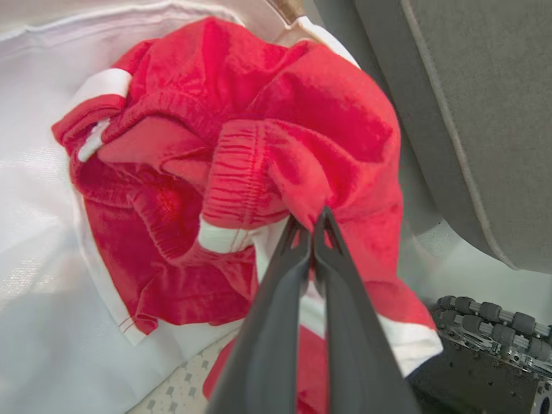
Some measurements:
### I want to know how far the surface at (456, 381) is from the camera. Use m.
0.294 metres

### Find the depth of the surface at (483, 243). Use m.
0.301 metres

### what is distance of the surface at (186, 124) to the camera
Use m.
0.135 metres

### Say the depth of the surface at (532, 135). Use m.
0.210 metres

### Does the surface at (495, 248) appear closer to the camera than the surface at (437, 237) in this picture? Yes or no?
yes

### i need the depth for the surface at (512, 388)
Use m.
0.255 metres

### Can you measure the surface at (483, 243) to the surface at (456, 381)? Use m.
0.158 metres

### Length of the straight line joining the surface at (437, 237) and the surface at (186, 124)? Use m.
0.435 metres

